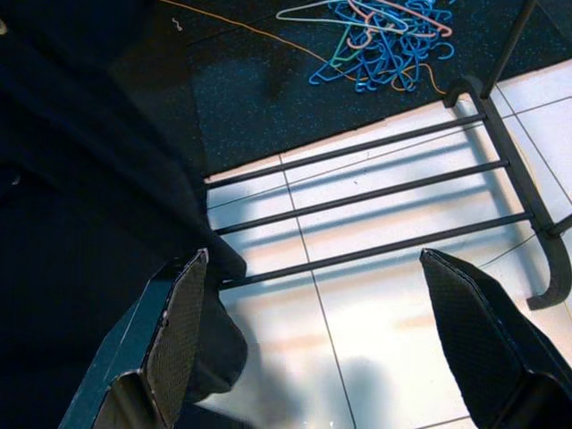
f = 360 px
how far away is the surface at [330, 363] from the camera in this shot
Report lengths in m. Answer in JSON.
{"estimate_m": 0.70}
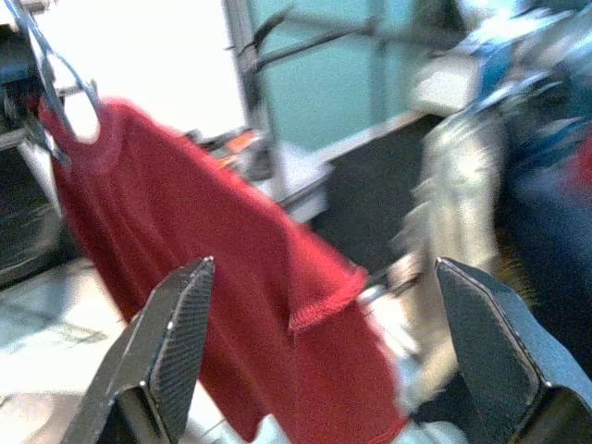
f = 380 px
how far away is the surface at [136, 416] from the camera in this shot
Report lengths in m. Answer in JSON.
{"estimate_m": 0.07}
